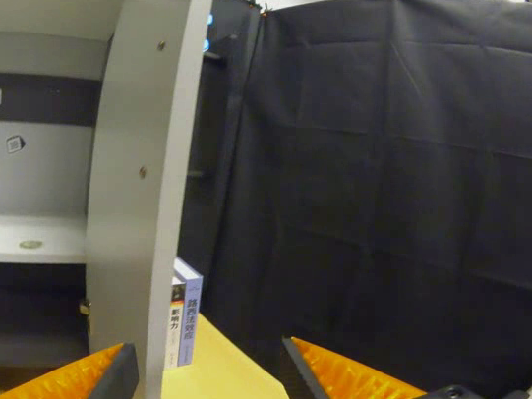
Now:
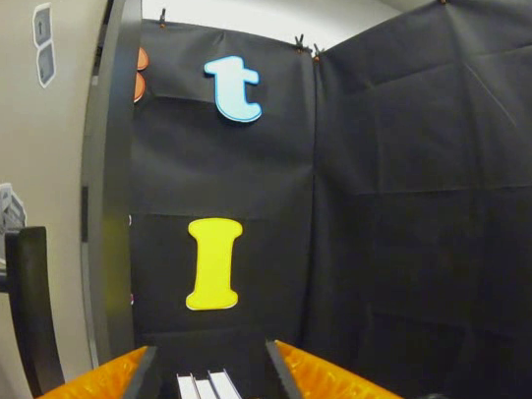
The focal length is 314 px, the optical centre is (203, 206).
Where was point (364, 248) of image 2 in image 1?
[278, 171]
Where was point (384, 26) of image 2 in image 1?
[333, 2]
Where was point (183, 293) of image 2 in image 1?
hidden
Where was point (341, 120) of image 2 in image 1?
[274, 66]
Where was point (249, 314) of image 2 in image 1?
hidden
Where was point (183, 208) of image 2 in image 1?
hidden
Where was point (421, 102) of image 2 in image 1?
[347, 64]
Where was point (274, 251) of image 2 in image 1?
[206, 164]
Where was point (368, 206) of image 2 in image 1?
[285, 137]
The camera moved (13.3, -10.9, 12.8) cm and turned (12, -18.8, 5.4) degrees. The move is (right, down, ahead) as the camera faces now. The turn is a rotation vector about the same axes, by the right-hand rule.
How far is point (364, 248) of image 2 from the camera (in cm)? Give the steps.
Match in image 1: (278, 171)
Lens distortion: too large to triangulate
Depth ≈ 86.7 cm
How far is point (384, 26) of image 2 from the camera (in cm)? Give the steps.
Match in image 1: (333, 2)
Lens distortion: too large to triangulate
Depth ≈ 77.2 cm
